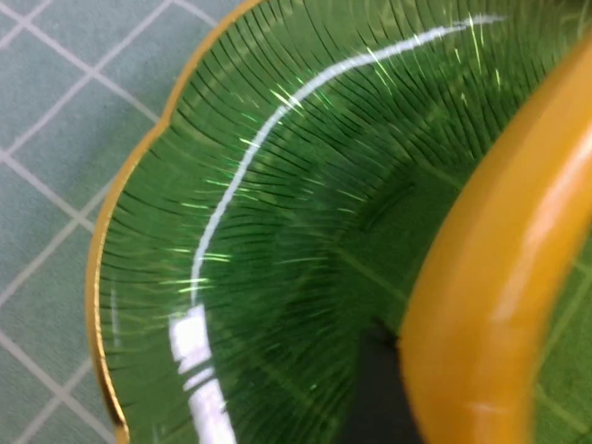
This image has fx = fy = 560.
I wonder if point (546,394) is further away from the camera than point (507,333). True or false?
true
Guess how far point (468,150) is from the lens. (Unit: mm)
The distance from the camera to point (468,150) comes out to 197 mm.
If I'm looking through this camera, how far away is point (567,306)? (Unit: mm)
In this image, the depth of point (567,306) is roughly 175 mm.
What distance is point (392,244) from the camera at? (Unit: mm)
Point (392,244) sits 187 mm from the camera.
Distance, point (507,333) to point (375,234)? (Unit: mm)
Point (375,234) lies at a distance from point (507,333) of about 84 mm.
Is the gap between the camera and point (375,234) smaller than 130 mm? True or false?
false
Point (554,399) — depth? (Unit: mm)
The z-distance from the camera to point (554,399) is 166 mm.
